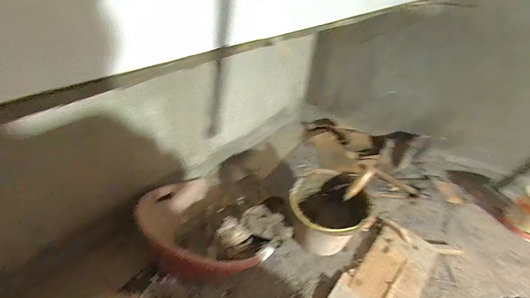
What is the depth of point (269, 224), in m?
0.82
